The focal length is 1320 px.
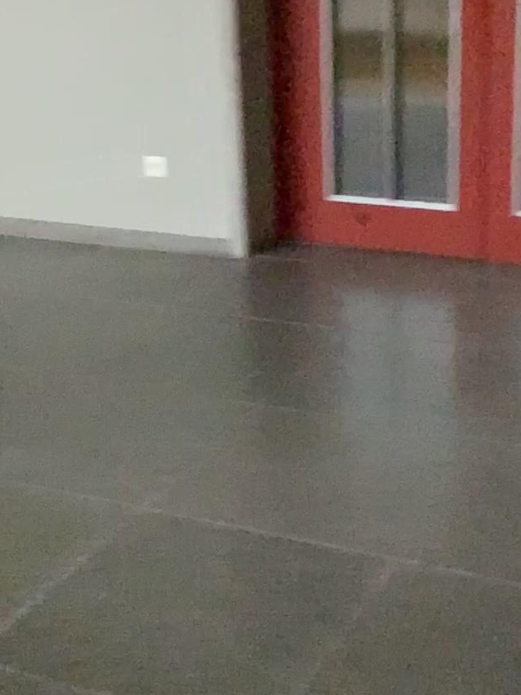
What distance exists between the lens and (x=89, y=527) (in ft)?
10.6

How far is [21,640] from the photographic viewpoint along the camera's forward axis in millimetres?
2774

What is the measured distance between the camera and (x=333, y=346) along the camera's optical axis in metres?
4.30

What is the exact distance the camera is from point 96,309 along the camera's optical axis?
471 centimetres

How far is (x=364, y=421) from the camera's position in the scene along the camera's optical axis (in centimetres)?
375

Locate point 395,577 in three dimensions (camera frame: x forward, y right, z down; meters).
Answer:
(2.95, 0.30, 0.51)

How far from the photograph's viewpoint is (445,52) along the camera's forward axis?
4925 mm

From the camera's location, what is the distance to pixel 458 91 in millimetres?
4911

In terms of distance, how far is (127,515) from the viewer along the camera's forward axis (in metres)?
3.27

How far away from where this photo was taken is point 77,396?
3979 millimetres
